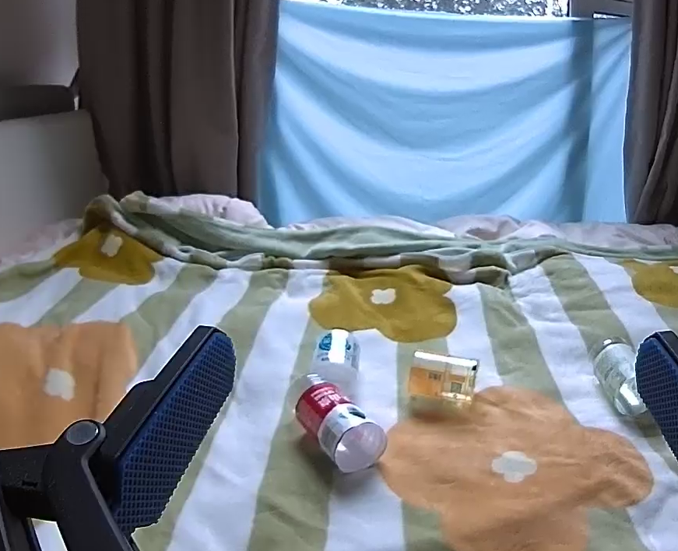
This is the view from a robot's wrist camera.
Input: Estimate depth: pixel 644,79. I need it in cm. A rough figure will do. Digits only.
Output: 101
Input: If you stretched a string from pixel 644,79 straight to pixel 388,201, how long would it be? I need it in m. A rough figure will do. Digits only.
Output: 0.81
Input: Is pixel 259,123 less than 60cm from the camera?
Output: Nope
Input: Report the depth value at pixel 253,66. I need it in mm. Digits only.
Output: 1139
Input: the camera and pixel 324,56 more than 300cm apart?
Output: Nope
